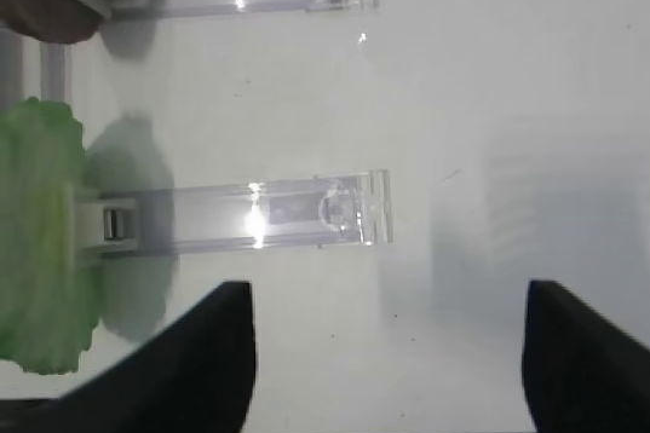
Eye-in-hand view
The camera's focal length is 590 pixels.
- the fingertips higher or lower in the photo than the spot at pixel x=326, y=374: Higher.
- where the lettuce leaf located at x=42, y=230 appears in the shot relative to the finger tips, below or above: Above.
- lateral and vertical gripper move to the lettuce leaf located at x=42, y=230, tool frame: 14.3cm to the left and 3.5cm down.
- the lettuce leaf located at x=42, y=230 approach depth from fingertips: 12.1cm.
